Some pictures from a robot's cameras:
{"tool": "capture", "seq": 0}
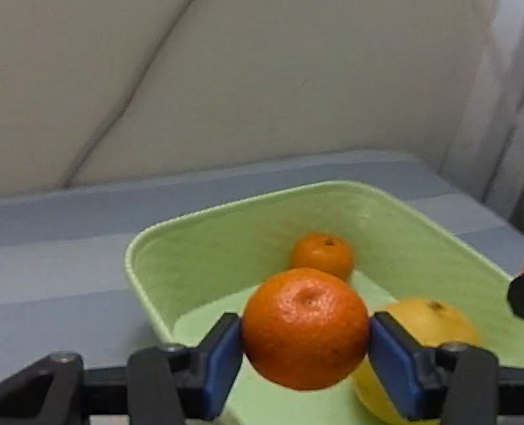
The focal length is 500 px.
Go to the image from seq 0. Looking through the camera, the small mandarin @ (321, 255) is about 28.0 cm away.
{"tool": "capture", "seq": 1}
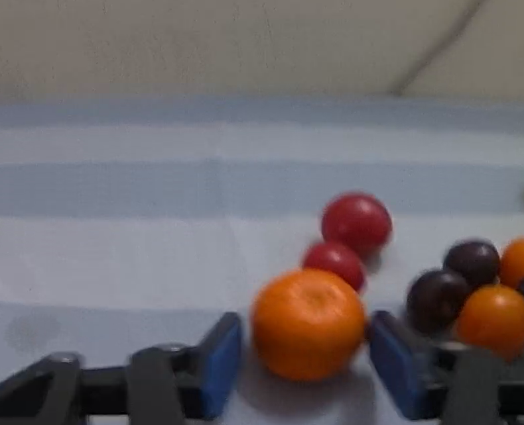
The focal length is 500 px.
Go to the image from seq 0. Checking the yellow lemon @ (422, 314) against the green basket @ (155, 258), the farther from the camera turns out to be the green basket.
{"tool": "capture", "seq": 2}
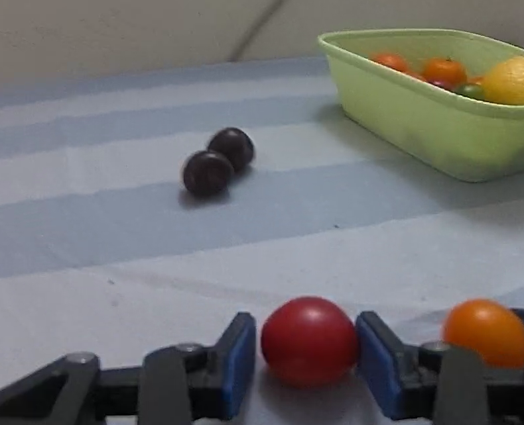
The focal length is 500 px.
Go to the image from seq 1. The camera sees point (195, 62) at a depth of 38.5 cm.
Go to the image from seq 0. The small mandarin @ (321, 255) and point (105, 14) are 22.6 cm apart.
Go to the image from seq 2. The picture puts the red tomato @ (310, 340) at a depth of 13.8 cm.
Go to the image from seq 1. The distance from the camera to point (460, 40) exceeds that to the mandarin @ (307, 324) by 25.0 cm.
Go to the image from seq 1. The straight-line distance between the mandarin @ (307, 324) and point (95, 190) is 16.0 cm.
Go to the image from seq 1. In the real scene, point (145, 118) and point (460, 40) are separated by 27.8 cm, point to point.
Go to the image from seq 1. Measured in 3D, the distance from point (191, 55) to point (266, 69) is 6.3 cm.
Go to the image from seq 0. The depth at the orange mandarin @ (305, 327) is 13.0 cm.
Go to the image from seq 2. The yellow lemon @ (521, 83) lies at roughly 27.1 cm from the camera.
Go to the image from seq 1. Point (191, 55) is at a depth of 38.2 cm.
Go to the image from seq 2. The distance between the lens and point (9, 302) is 18.6 cm.
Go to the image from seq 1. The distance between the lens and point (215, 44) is 37.9 cm.
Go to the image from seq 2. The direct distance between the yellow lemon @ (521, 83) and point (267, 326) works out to 23.2 cm.
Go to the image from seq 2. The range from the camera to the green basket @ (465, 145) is 24.9 cm.
